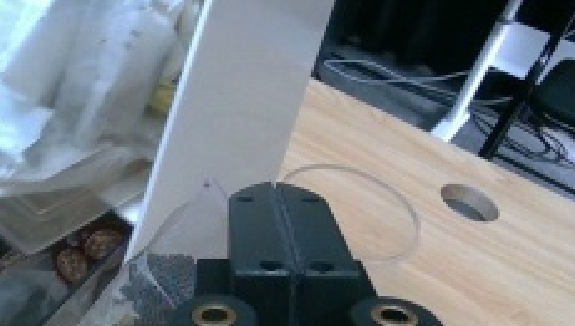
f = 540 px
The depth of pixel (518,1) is 69.0 in.
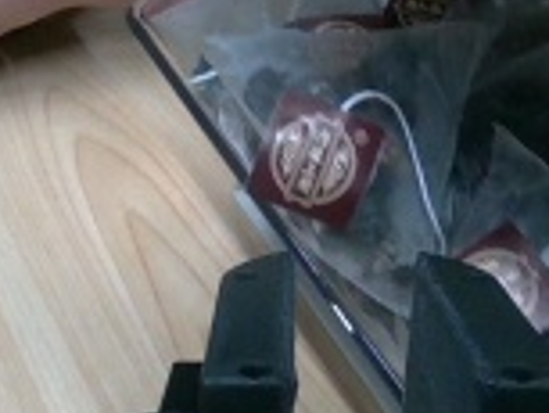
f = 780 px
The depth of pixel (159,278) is 8.8 in.
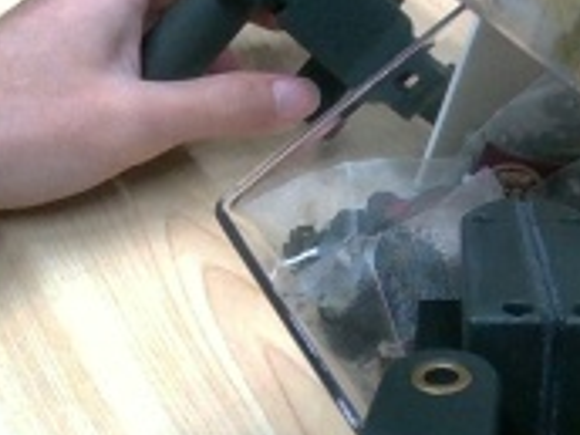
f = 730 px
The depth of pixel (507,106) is 6.9 in.
